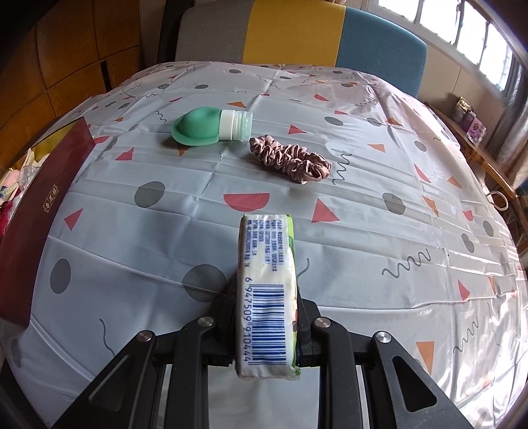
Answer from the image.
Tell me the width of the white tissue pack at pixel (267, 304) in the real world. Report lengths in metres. 0.025 metres.
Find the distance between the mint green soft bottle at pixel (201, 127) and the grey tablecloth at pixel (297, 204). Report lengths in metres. 0.125 metres.
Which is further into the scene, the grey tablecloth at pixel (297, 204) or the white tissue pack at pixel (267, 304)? The grey tablecloth.
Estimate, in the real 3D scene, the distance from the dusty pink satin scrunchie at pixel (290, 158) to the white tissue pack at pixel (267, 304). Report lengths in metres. 0.148 metres.
